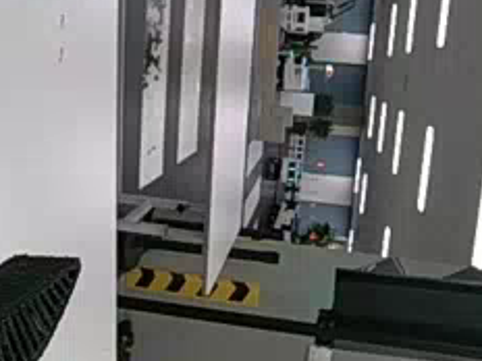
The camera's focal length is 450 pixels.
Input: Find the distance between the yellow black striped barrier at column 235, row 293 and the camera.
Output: 259.8 cm
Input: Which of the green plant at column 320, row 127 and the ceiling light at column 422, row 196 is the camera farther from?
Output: the green plant
